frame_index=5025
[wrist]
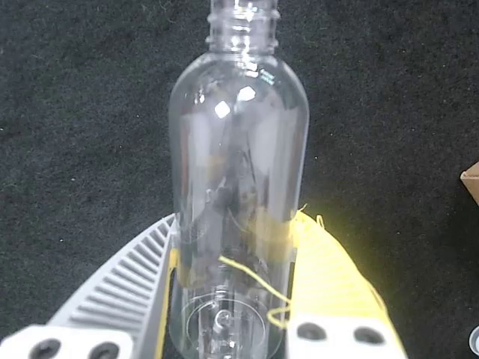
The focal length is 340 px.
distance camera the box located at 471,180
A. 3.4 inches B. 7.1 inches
B.

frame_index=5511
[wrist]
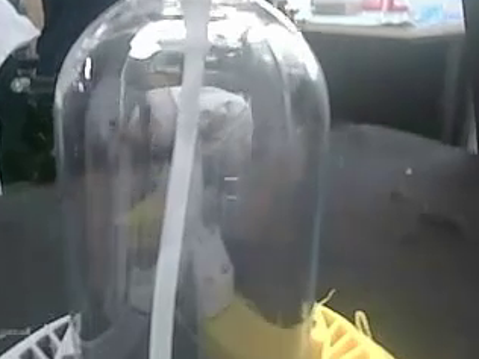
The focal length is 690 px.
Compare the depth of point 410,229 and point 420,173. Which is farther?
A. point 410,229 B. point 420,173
B.

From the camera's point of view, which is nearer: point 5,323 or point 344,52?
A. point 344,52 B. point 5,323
B.

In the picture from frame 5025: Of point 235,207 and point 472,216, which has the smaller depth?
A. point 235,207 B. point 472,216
A.

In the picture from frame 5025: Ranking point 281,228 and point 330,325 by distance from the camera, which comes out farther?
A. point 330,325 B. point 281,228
B.

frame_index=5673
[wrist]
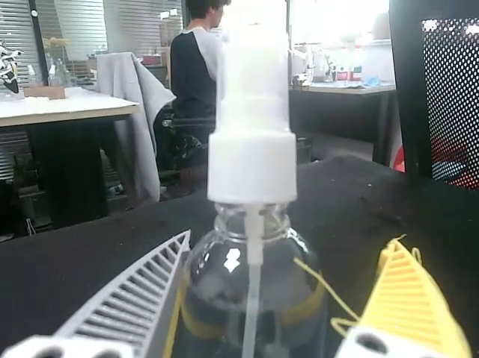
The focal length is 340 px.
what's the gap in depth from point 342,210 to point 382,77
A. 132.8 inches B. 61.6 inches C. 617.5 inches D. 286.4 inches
B.

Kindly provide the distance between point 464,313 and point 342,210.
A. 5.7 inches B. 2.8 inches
A.

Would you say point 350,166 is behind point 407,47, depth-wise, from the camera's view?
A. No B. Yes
B.

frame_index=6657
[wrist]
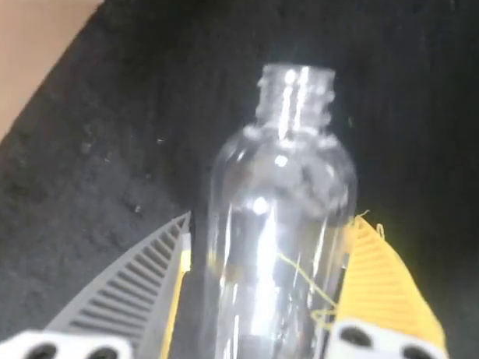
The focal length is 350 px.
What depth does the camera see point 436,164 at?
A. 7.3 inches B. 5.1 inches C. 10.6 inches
B.

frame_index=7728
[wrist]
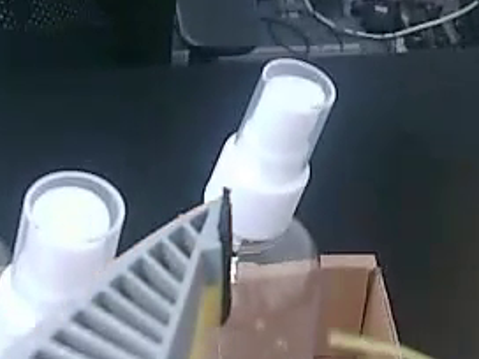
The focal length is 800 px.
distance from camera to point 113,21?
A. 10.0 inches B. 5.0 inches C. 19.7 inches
C.

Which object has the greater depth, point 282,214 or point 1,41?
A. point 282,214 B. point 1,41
B.

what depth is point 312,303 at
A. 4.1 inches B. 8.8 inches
B.

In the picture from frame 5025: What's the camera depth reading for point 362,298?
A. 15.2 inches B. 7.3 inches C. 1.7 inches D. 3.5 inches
D.

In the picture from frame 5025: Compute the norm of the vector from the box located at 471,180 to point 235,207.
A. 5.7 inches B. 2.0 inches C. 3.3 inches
A.

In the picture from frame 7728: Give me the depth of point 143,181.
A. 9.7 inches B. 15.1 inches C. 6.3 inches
B.

